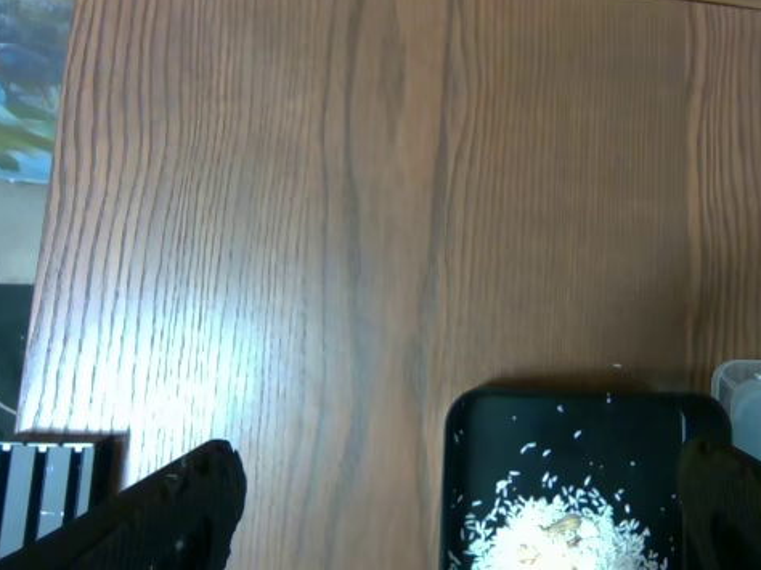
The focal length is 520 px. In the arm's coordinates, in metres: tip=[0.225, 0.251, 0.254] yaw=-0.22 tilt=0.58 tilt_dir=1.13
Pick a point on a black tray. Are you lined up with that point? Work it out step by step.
Black tray: at (636, 427)
Spot straight below the gripper: (399, 373)
Gap right in the image ≈ 0.168 m
Gap up in the image ≈ -0.038 m
Image right, in the arm's axes = (cos(yaw), sin(yaw)) = (cos(-0.22), sin(-0.22)) = (0.976, -0.218)
Image up, in the arm's axes = (-sin(yaw), cos(yaw)) = (0.218, 0.976)
Move = gap right × image right + gap up × image up = 0.168 × (0.976, -0.218) + (-0.038) × (0.218, 0.976) = (0.156, -0.074) m
New position = tip + move = (0.225, 0.251) + (0.156, -0.074) = (0.381, 0.177) m
Distance to move = √(0.156² + (-0.074)²) = 0.173 m
Lined up (within 0.02 m)? 0.173 ≥ 0.02, so no
